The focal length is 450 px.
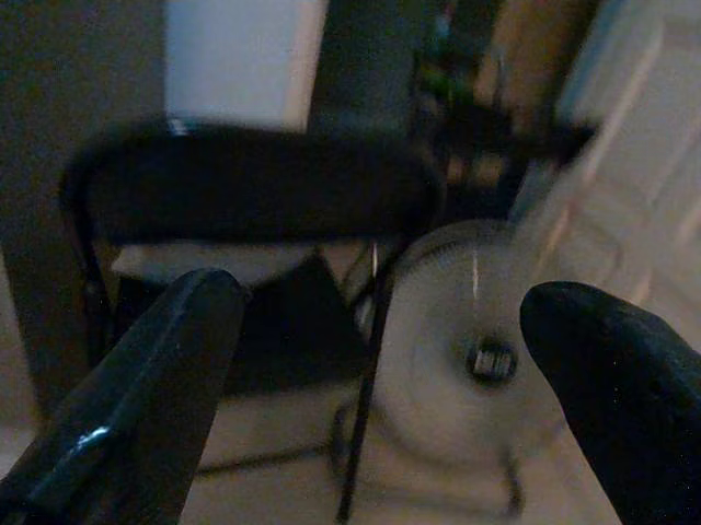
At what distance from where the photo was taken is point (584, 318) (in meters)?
0.08

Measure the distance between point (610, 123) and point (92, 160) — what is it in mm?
960

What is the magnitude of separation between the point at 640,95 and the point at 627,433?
1.01m

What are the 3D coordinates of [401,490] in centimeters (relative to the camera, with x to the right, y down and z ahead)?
(9.5, 44.3, 84.5)

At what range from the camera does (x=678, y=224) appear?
0.76 m

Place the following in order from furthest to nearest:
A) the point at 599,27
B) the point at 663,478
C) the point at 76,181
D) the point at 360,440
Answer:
the point at 599,27 > the point at 360,440 > the point at 76,181 > the point at 663,478

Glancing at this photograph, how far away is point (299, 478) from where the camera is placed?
837 mm

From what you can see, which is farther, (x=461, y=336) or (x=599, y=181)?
(x=599, y=181)

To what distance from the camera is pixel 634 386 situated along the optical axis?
0.07m

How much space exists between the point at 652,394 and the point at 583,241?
1.01 m

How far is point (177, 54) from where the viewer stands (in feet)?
3.04

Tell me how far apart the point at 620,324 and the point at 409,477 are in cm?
90.1

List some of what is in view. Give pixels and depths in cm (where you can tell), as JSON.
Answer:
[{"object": "fan", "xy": [482, 349], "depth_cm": 70.6}, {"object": "chair", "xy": [252, 208]}]

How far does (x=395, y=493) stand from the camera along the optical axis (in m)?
0.84

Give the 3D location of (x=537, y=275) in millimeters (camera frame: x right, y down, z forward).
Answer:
(311, 29, 744)

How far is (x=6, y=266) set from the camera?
531 mm

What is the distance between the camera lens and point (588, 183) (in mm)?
964

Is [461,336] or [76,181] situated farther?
[461,336]
